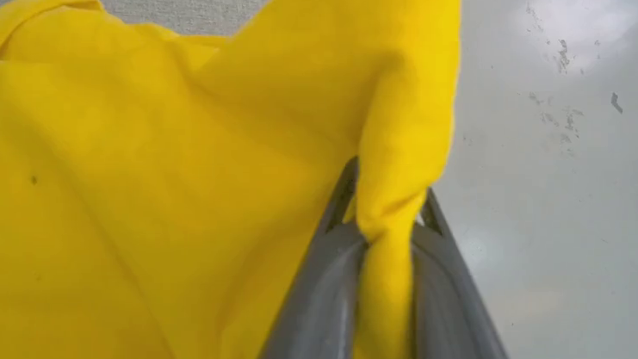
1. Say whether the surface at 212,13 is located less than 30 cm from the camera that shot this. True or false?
true
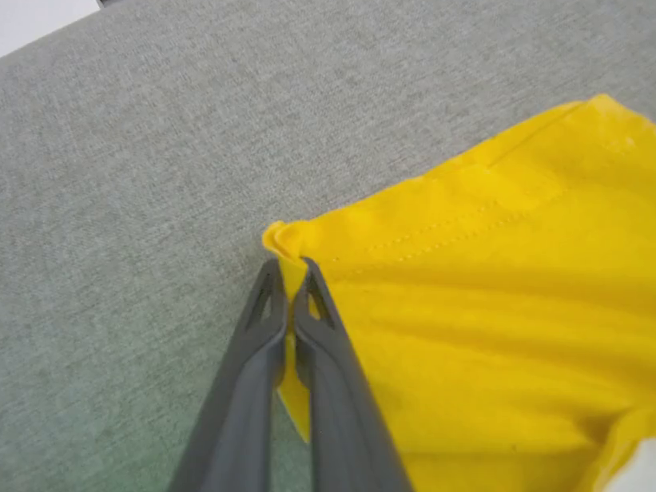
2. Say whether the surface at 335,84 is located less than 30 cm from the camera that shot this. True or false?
true
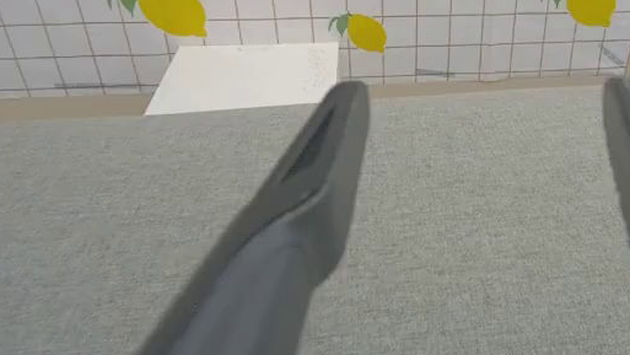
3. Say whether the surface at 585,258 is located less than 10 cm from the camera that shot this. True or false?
false
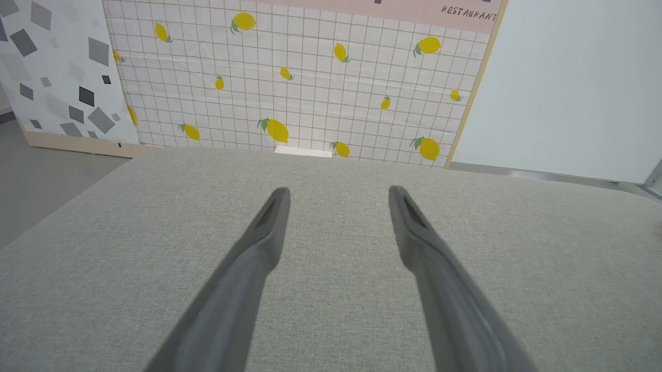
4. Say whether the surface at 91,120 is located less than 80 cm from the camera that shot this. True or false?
false
